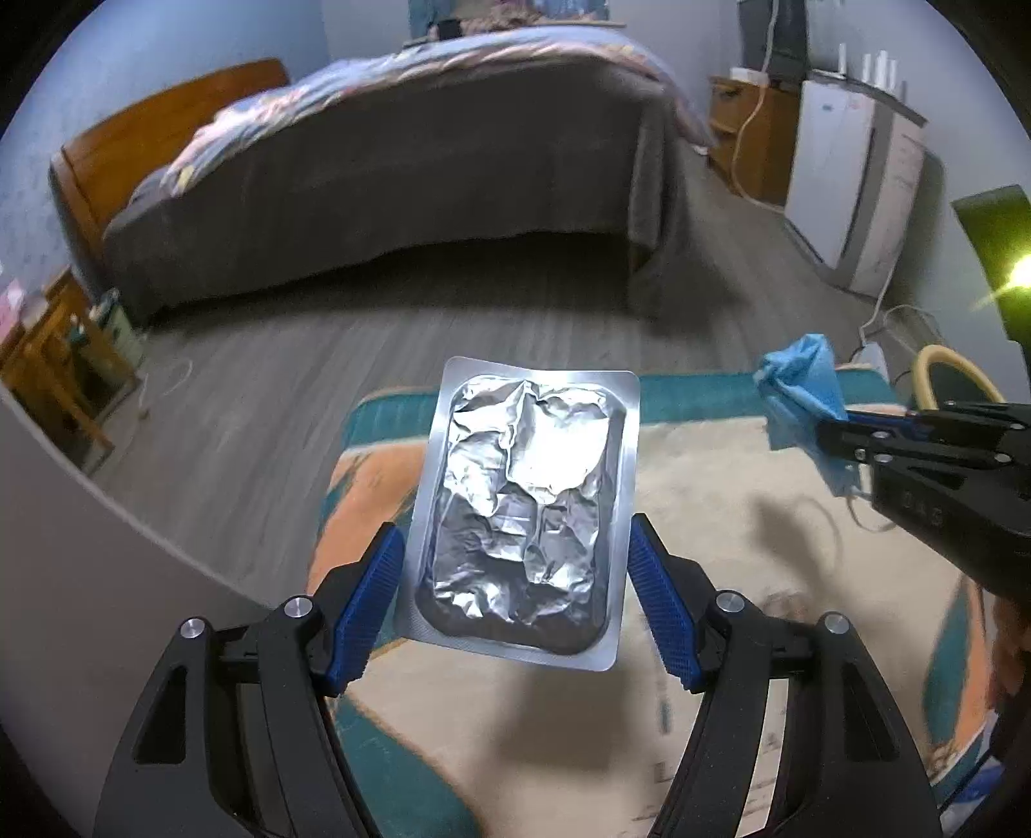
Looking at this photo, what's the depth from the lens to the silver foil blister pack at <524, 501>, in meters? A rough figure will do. ~0.11 meters
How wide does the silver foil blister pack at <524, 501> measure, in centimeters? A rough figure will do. ~7 centimeters
